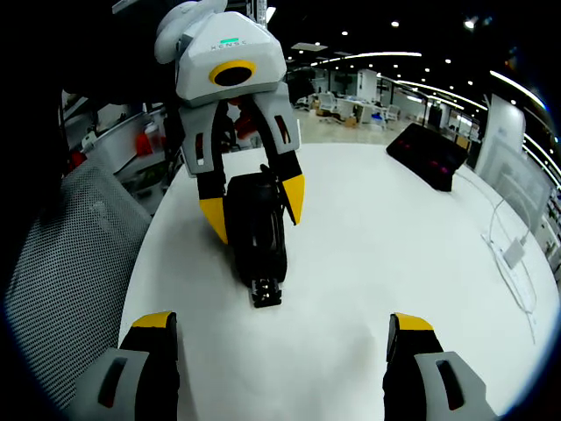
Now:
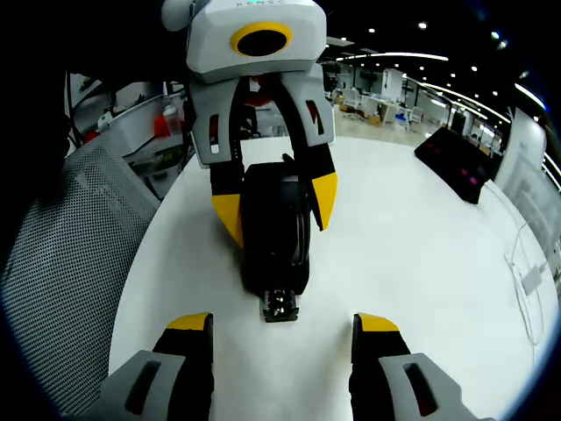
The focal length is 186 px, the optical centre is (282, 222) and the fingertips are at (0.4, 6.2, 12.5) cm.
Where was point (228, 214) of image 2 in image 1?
[214, 216]
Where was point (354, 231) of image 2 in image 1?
[328, 224]
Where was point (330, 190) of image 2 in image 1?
[299, 190]
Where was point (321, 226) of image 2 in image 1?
[294, 221]
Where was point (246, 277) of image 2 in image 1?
[235, 272]
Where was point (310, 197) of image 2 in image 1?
[282, 197]
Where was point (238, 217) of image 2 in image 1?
[223, 218]
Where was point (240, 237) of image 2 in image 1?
[225, 234]
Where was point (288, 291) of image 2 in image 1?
[271, 279]
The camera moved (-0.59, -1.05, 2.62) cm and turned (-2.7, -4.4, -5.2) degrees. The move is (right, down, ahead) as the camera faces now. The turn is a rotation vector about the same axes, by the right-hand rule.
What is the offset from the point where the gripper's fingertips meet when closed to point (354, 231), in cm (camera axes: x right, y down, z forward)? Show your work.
Match in image 1: (328, 224)
Lens distortion: too large to triangulate
Estimated depth ≈ 18.7 cm
Right of the camera ≈ 7.7 cm
Down from the camera ≈ 1.0 cm
Offset = (right, down, depth) - fingertips = (7.7, 1.0, 18.7) - (0.4, 6.2, 12.5) = (7.3, -5.2, 6.2) cm
Would closing now pinch that exact spot? no
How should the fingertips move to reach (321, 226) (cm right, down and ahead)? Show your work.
Match in image 1: (294, 221)
Lens distortion: small
With the camera's turn undone = (294, 221) rotated by (2.7, 4.4, 5.2) degrees = (309, 214)
Shift in x = 309 - 321 = -12 px
Pixels from centre = 309 - 282 = 27 px
Depth = (focal length * move right - pixels from centre * move ahead) / shift = (186 * (-0.59) - 27 * 2.62) / (-12) = (-109.74 - 70.74) / (-12) = -180.48 / (-12) = 15.0 cm
Right of the camera = (x - centre x) * depth / focal length = (321 - 282) * 15.0 / 186 = 3.1 cm
Down from the camera = (y - centre y) * depth / focal length = (226 - 222) * 15.0 / 186 = 0.3 cm
Offset = (right, down, depth) - fingertips = (3.1, 0.3, 15.0) - (0.4, 6.2, 12.5) = (2.7, -5.9, 2.5) cm
Would closing now pinch that exact spot? no
